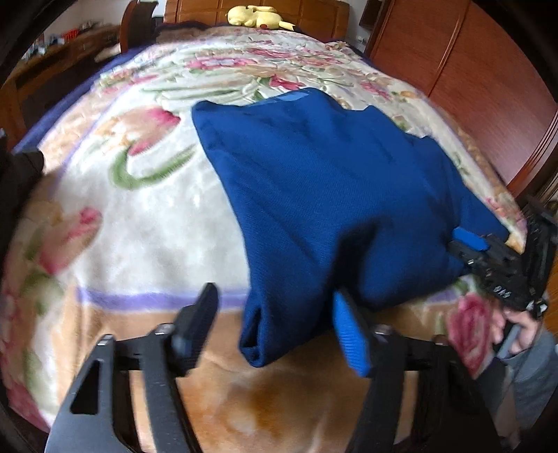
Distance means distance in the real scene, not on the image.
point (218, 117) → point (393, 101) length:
63.0 cm.
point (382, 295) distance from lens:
12.5 cm.
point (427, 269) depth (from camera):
13.6 cm.
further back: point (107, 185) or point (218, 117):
Point (218, 117).
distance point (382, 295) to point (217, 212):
13.9 cm.
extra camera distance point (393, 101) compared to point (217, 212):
34.9 cm.
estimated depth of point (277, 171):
16.3 cm.
